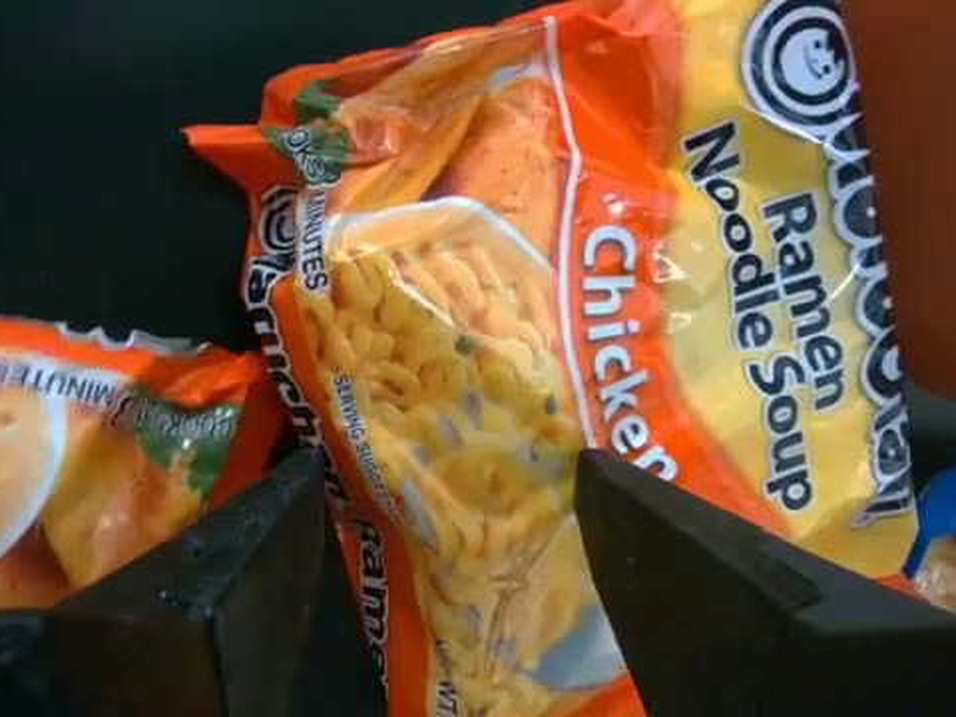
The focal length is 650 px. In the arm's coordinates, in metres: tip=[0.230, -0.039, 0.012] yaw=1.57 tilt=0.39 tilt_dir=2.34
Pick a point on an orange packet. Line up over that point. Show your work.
Orange packet: pixel (588, 379)
Spot straight below the gripper: (453, 477)
Error right in the image ~ 0.019 m
Error up in the image ~ 0.017 m
Image right, in the arm's axes = (cos(yaw), sin(yaw)) = (cos(1.57), sin(1.57)) = (0.001, 1.000)
Image up, in the arm's axes = (-sin(yaw), cos(yaw)) = (-1.000, 0.001)
Move = error right * image right + error up * image up = 0.019 * (0.001, 1.000) + 0.017 * (-1.000, 0.001) = (-0.017, 0.019) m
New position = tip + move = (0.230, -0.039) + (-0.017, 0.019) = (0.213, -0.020) m
Length of the move = sqrt((-0.017)**2 + 0.019**2) = 0.025 m
Lined up already (within 0.02 m)? 0.025 >= 0.02, so no
